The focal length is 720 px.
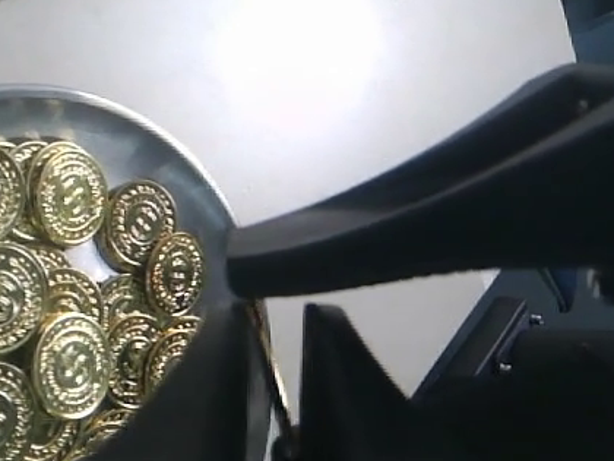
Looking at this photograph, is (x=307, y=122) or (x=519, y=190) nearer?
(x=519, y=190)

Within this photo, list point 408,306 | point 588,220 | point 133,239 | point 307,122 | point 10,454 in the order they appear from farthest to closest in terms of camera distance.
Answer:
point 408,306 → point 307,122 → point 133,239 → point 10,454 → point 588,220

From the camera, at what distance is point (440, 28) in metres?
0.535

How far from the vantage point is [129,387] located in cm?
27.8

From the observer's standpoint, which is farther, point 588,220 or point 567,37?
point 567,37

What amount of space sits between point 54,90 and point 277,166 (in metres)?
0.138

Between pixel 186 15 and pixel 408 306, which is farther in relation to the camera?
pixel 408 306

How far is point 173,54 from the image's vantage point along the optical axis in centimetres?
31.2

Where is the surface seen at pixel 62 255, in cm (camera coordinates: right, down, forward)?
(-8.9, 0.9, 26.1)

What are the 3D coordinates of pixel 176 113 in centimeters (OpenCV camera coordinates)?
(-5.8, -5.1, 31.2)

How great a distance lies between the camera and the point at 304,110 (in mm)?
389

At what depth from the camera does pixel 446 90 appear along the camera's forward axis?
534 mm

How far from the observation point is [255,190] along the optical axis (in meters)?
0.349

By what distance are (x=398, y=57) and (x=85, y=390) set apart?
31.3 cm

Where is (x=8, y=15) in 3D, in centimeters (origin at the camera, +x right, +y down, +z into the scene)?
(-10.7, -7.7, 25.0)

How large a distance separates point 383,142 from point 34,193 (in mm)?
253

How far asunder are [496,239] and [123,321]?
0.190 metres

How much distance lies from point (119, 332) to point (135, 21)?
12.9 cm

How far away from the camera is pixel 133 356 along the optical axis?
0.923ft

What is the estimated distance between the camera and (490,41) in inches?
24.08

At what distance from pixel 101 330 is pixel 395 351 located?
220mm

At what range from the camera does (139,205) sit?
0.286 meters

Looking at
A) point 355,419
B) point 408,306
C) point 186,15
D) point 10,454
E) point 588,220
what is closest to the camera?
point 355,419
